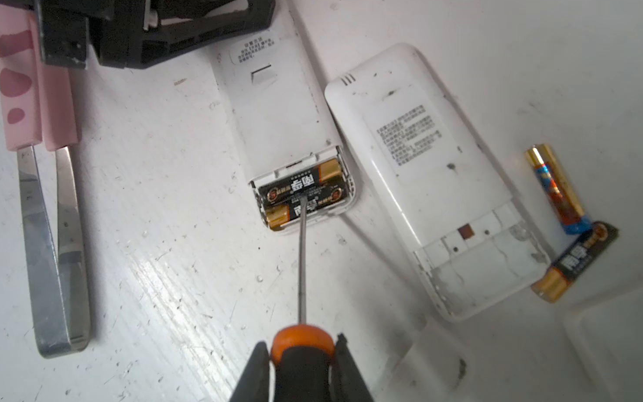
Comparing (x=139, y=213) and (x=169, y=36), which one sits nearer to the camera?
(x=169, y=36)

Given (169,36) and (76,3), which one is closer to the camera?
(76,3)

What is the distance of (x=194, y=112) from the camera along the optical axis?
0.570 ft

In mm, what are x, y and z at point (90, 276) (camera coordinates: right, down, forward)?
(-135, 41, 164)

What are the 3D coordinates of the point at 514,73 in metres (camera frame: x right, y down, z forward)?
(0.104, -0.066, 0.166)

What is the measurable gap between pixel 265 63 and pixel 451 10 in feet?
0.370

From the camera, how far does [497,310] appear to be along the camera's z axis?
0.492ft

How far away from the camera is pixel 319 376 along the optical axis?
0.079m

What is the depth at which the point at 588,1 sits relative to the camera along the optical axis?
169 mm

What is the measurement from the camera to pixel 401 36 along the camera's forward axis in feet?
0.567

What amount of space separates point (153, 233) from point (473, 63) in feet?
0.667

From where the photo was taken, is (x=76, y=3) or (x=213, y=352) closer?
(x=76, y=3)

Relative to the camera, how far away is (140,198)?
16.8 cm

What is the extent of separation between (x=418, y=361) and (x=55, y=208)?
21.9 centimetres

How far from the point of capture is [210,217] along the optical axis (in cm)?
16.4

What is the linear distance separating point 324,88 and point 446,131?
71 mm

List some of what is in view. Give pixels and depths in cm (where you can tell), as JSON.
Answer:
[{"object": "screwdriver", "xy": [302, 276]}, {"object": "remote", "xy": [273, 112], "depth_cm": 15.4}]

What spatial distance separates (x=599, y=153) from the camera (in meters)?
0.157
